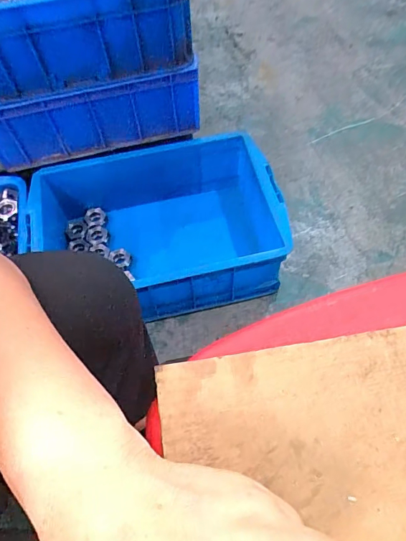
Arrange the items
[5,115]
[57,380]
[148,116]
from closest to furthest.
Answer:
1. [57,380]
2. [5,115]
3. [148,116]

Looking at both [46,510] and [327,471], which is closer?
[46,510]

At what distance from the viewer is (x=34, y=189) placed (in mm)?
818

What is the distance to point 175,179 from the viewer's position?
0.89 metres

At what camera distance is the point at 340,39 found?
4.006ft

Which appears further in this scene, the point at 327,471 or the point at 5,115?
the point at 5,115

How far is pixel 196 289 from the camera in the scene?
0.72 metres

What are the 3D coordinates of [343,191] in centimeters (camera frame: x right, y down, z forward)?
(32.0, -18.1, 92.6)

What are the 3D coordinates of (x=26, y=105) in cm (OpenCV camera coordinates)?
(-30.4, -28.5, 70.1)

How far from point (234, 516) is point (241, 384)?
8.1 cm

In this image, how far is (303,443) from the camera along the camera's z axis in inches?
8.39

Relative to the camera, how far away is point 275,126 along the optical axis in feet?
3.53

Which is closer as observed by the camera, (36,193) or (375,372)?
(375,372)

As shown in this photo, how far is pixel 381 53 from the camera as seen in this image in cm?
120.7

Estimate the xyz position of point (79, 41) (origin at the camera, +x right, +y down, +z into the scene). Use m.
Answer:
(-0.196, -0.364, 0.646)

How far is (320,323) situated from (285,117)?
3.123ft

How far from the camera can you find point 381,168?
37.46 inches

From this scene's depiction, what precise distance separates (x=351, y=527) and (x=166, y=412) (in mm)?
106

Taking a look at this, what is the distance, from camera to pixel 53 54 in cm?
65.3

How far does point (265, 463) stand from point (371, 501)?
5.3 centimetres

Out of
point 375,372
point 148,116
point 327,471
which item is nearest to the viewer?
point 327,471

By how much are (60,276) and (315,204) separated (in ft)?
2.35
